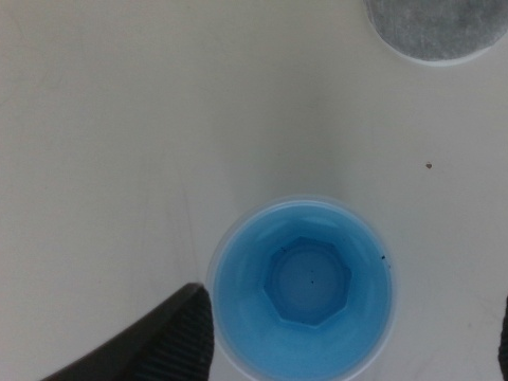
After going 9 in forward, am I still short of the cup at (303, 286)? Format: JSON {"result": false}
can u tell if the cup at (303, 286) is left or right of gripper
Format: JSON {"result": "left"}
